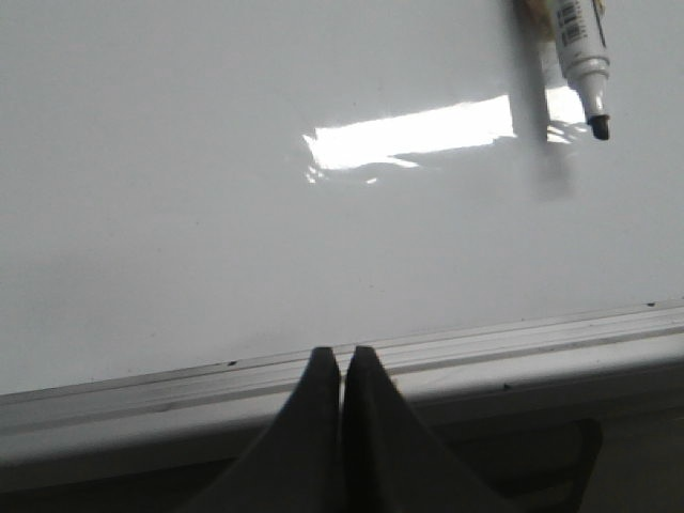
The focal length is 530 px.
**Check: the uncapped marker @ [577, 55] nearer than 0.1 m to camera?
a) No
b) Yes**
a

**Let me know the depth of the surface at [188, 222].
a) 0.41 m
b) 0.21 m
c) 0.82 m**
b

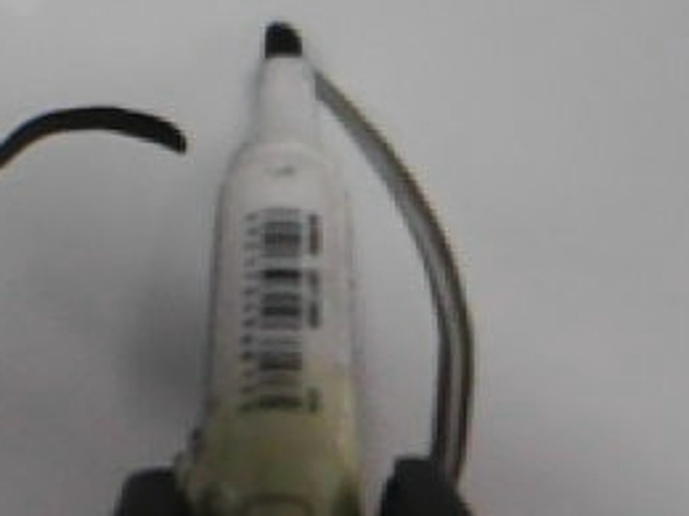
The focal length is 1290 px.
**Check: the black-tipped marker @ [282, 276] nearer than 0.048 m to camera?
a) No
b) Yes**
a

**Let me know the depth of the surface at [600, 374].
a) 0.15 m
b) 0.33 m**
a

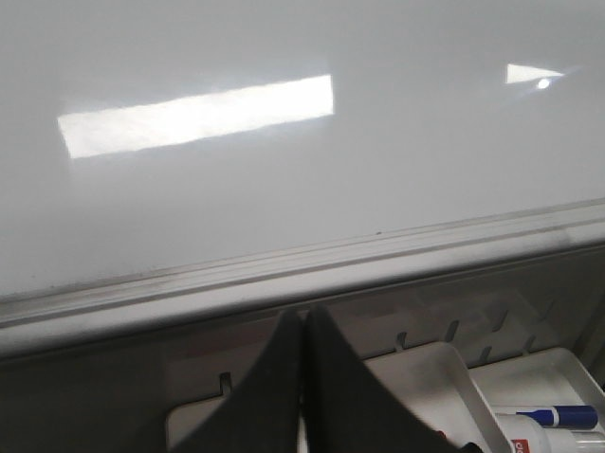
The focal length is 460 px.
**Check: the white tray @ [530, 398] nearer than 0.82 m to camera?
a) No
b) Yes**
b

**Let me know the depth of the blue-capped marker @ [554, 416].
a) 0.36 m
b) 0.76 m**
a

